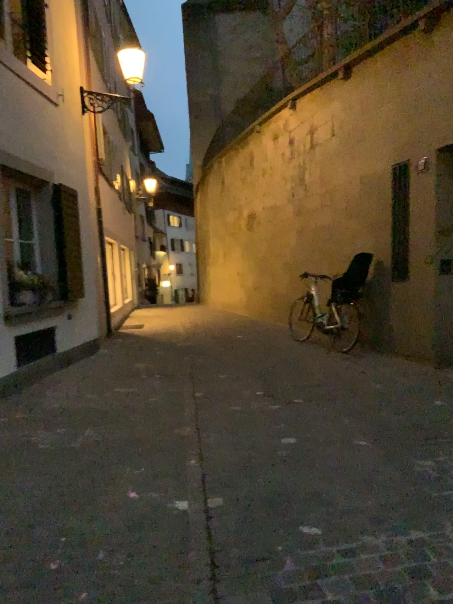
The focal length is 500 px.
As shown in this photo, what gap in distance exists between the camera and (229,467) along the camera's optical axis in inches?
128

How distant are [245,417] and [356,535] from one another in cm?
196

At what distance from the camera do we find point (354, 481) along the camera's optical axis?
2893 mm

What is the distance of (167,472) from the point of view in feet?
10.5

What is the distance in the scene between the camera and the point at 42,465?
330 centimetres

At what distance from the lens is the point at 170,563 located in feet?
7.27

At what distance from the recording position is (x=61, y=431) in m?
3.89

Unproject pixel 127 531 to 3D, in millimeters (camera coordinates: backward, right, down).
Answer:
(-2510, -490, 1177)

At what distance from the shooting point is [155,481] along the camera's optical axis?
3.08 metres

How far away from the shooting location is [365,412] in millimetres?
4113

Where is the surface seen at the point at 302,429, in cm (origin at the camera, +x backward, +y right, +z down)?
(-384, 59, 102)

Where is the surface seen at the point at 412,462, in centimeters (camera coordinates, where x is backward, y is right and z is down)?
(-308, 115, 102)

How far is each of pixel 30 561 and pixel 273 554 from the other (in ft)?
3.55

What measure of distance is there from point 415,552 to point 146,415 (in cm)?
261

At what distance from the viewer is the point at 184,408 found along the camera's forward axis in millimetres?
4547
